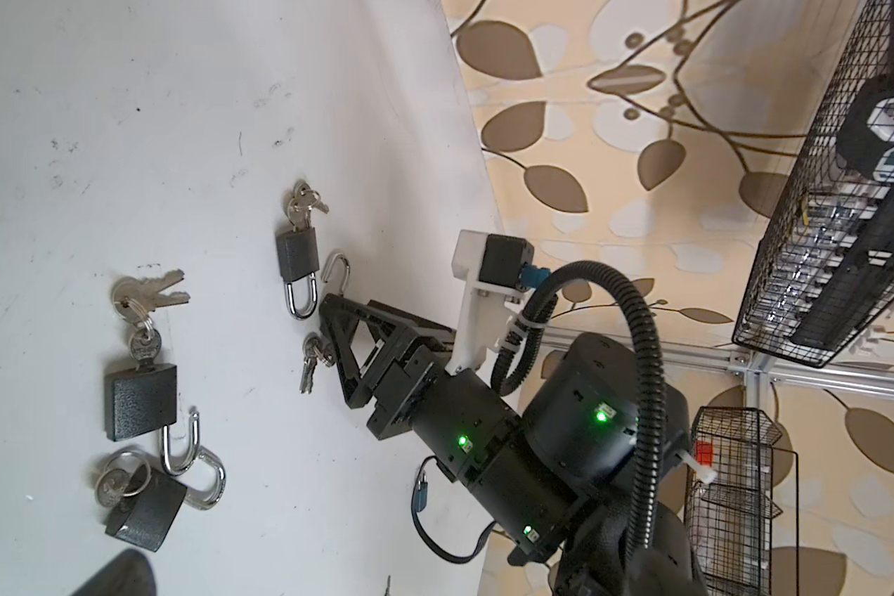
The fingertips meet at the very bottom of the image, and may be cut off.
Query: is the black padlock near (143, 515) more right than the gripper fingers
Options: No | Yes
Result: No
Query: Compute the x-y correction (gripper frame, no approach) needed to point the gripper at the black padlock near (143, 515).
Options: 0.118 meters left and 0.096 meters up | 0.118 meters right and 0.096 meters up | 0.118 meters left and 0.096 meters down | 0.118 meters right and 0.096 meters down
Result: 0.118 meters left and 0.096 meters down
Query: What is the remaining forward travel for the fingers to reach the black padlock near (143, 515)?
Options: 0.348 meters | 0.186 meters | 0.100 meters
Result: 0.100 meters
